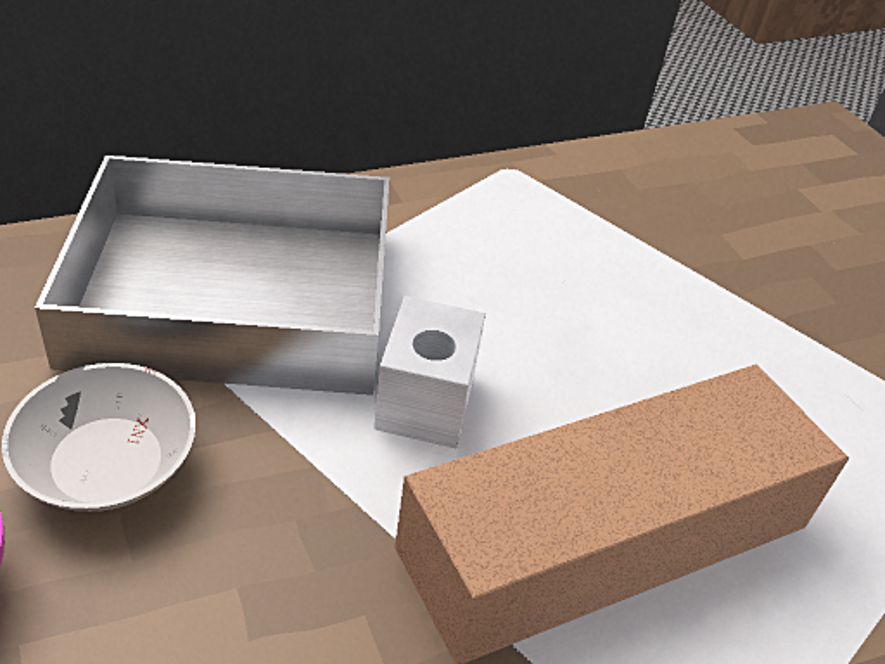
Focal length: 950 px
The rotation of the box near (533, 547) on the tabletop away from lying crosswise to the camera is 27°.
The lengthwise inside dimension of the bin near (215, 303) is 19.1 cm.
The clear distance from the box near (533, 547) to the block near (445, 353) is 4.8 cm.
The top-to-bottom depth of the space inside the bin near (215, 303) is 4.7 cm.
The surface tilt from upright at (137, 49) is 0°.
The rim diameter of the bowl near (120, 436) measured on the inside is 9.5 cm.
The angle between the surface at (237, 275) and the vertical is 90°.
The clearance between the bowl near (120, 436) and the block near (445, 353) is 10.2 cm.
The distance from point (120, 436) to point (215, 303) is 12.4 cm.
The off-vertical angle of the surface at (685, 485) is 90°.
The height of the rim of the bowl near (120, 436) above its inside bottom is 2.4 cm.
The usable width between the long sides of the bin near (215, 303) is 15.1 cm.
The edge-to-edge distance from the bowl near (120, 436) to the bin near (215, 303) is 1.9 cm.
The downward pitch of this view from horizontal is 43°.
